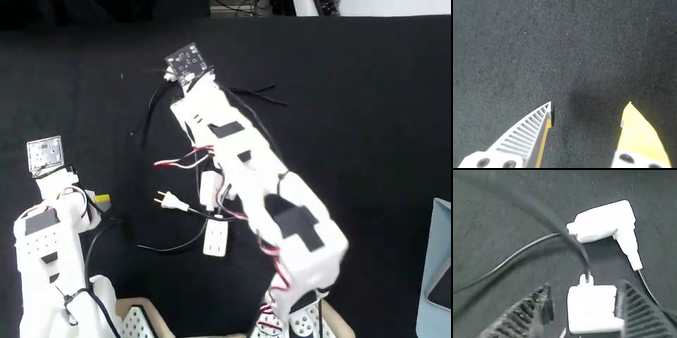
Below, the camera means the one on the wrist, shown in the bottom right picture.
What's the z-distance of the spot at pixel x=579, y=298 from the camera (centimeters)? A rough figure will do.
approximately 19 cm
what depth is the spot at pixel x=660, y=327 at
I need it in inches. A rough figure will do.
approximately 4 in
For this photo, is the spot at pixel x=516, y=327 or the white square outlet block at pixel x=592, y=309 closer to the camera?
the spot at pixel x=516, y=327
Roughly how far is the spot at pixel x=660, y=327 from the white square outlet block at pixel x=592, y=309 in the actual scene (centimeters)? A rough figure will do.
approximately 9 cm
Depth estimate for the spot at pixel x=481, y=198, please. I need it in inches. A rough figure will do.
approximately 10 in
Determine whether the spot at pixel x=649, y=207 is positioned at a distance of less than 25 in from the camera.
yep
